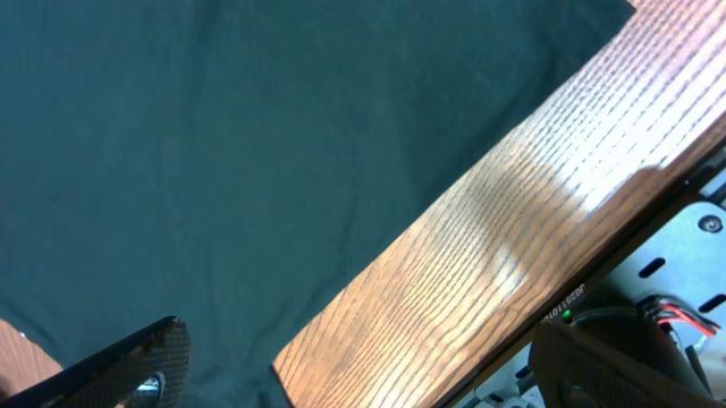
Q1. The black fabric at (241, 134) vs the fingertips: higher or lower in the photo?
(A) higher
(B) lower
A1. A

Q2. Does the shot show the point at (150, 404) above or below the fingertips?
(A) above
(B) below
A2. B

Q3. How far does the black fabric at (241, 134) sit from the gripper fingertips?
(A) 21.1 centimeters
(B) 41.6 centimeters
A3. A

